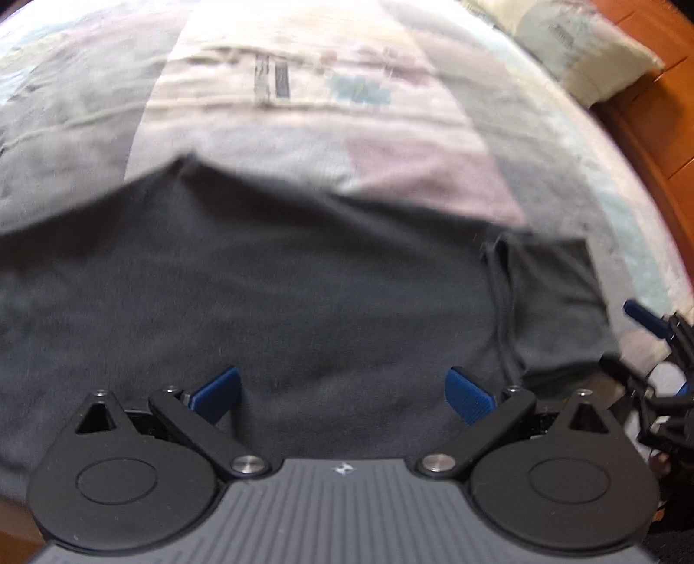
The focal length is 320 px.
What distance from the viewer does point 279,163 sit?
218 millimetres

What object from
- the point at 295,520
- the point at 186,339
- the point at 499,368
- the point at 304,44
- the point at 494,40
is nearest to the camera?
the point at 295,520

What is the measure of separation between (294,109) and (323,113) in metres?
0.027

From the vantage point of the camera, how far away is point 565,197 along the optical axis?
1.080ft

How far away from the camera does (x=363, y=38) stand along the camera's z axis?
358mm

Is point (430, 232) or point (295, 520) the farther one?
point (430, 232)

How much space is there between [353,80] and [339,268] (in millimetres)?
244

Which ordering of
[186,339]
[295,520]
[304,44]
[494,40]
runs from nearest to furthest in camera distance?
[295,520] < [186,339] < [304,44] < [494,40]

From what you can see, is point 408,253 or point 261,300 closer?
point 261,300

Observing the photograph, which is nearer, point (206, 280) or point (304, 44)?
point (206, 280)

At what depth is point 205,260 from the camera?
16.7cm

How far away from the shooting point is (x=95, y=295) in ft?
0.467

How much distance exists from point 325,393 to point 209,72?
0.306 m

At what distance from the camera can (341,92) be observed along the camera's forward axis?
28.1 cm

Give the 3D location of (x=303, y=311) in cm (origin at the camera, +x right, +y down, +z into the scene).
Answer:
(-2.1, 1.0, 17.2)

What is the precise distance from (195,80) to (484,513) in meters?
0.348

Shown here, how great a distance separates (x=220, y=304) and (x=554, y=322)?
23.7 centimetres

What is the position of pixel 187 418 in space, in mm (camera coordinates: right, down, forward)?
(-40, 33, 72)

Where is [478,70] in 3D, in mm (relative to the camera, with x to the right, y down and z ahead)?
(232, -382, 423)

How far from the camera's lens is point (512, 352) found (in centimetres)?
19.7

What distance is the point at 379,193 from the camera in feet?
0.757

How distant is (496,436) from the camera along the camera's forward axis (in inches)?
2.63

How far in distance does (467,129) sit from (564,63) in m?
0.714
